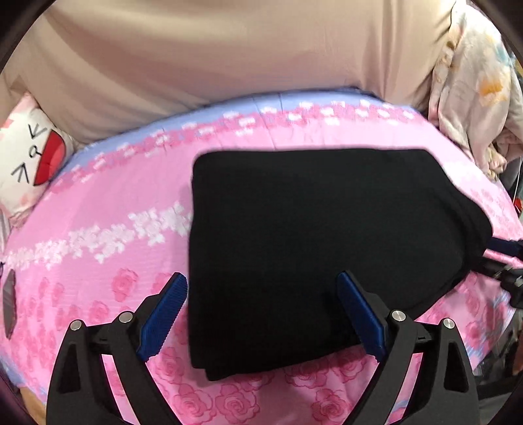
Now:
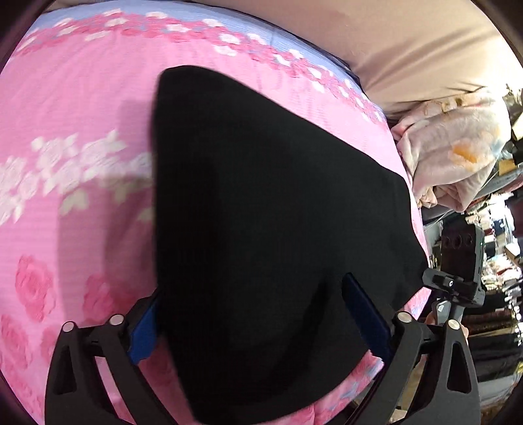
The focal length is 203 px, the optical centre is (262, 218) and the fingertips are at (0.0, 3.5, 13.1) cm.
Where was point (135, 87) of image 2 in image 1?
[185, 176]
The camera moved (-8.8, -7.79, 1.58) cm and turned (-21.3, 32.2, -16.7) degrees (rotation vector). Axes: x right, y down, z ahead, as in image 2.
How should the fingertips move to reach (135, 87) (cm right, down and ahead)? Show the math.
Same point in image 1: (185, 176)
Lens distortion: too large to triangulate
Depth ≈ 13.2 cm
Right of the camera ≈ -12.0 cm
Down from the camera ≈ -12.3 cm
From the fingertips = (right, down, depth) − fingertips = (-12.0, -12.3, 13.2) − (0.0, 3.5, 13.1) = (-12.0, -15.8, 0.1) cm
Between the fingers? no
